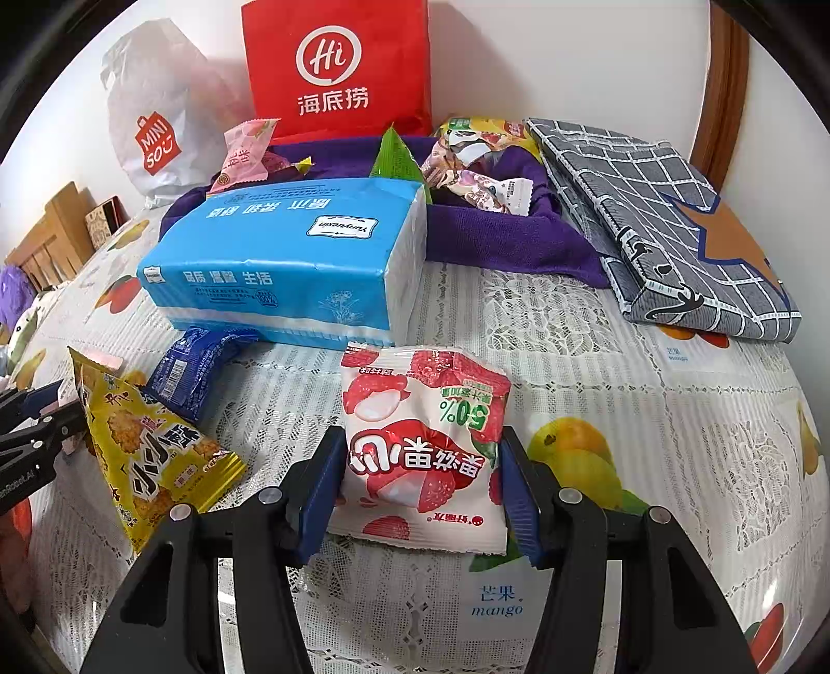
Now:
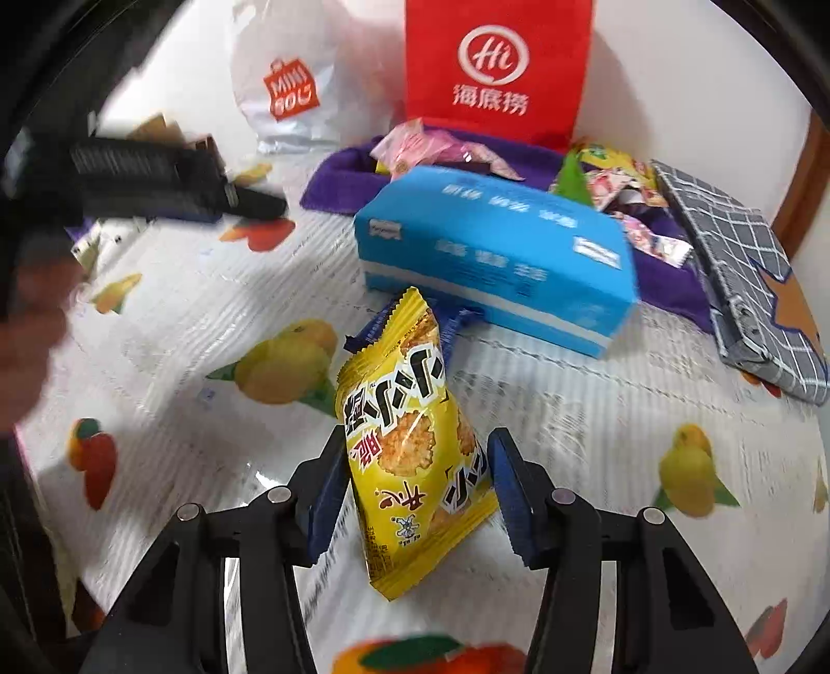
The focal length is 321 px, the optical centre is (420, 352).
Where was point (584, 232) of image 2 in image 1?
[335, 208]
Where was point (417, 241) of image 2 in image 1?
[174, 279]
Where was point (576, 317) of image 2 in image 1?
[333, 314]
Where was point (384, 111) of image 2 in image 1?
hidden
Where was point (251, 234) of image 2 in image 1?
[115, 296]
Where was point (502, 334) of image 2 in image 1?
[282, 352]
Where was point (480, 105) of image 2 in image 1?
[325, 109]
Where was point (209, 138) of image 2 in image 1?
[114, 198]
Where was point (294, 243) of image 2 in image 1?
[140, 298]
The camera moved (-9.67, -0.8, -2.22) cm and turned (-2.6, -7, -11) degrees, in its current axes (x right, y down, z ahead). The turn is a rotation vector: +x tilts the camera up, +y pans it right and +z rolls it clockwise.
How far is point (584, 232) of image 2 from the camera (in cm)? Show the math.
Match in image 1: (335, 208)
Lens distortion: too large to triangulate
Depth by eye ≈ 14.8 cm
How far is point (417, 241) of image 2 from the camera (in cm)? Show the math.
Match in image 1: (174, 279)
Lens distortion: too large to triangulate
Depth by eye ≈ 15.6 cm
